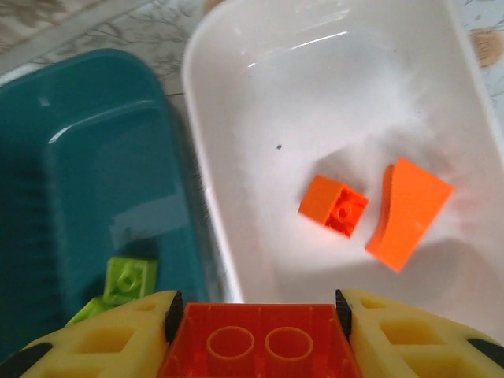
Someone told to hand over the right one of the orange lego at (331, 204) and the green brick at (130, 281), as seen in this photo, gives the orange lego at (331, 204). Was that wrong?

no

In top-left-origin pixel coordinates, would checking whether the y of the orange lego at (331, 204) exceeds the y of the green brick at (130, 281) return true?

no

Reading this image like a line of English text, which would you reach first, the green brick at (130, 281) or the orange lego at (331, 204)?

the green brick

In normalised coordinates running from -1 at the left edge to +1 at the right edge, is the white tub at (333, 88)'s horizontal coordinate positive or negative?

positive

